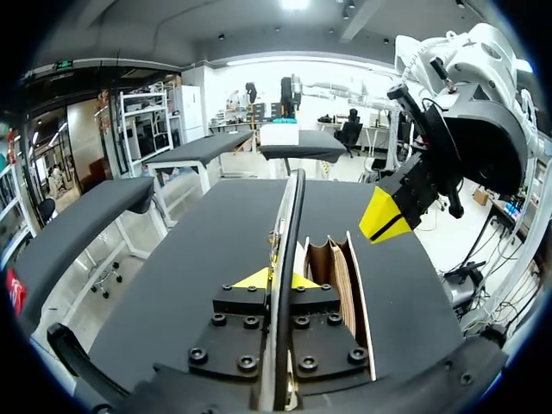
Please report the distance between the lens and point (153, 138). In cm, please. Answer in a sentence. The estimated depth of point (153, 138) from the camera is 292.7 cm.
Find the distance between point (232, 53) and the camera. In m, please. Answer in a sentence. Seen from the camera, point (232, 53) lies at a depth of 4.079 m.
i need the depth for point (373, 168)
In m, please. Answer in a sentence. The camera sees point (373, 168) at a depth of 2.208 m.
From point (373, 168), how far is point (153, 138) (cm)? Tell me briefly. Straight-line distance, point (373, 168) to point (153, 138): 398.4 cm.
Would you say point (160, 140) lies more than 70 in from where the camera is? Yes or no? Yes
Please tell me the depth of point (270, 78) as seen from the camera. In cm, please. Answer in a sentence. Point (270, 78) is at a depth of 464.2 cm.
